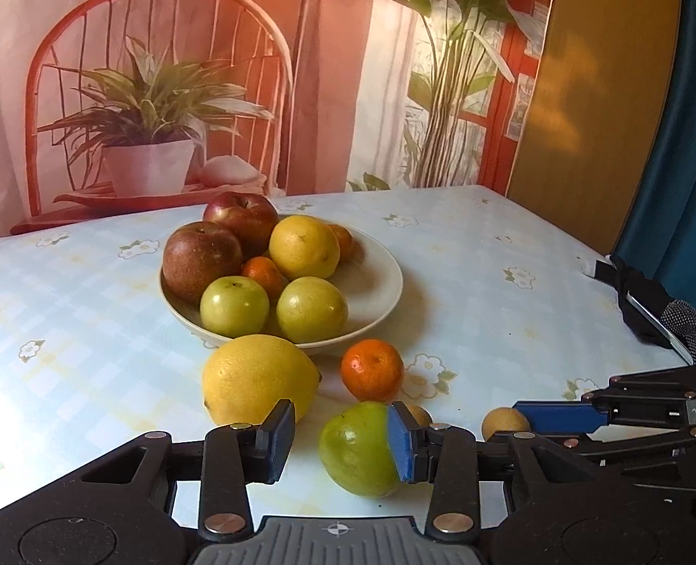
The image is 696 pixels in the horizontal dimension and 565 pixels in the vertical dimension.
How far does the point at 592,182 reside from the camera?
2.271 ft

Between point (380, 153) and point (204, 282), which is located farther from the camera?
point (380, 153)

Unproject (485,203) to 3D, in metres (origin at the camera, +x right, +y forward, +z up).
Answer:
(0.210, 0.564, 0.124)

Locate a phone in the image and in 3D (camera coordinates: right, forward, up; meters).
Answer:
[659,327], at (0.329, 0.310, -0.038)

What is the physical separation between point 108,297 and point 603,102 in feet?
2.844

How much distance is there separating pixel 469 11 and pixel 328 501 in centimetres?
69.4

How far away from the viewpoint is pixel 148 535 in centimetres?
4.9

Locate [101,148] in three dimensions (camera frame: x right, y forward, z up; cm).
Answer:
(-32.9, 42.8, 19.0)

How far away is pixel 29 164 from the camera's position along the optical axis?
0.387 meters

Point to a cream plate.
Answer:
(378, 299)

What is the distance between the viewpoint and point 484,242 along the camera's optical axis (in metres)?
0.435

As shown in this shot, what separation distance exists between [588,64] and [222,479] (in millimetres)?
854

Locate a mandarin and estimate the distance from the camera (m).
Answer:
[372, 369], 0.210 m

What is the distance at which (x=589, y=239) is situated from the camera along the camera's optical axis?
758 mm

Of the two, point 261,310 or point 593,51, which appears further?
point 593,51

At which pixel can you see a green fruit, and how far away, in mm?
(357,454), 136 mm

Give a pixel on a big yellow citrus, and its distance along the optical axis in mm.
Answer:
(258, 377), 169 mm

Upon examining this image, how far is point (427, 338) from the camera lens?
0.910 ft

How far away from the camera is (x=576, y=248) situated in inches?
18.86

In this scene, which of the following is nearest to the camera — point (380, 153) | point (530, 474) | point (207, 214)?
point (530, 474)

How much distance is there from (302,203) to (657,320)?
0.431 meters

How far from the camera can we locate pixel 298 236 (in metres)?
0.277
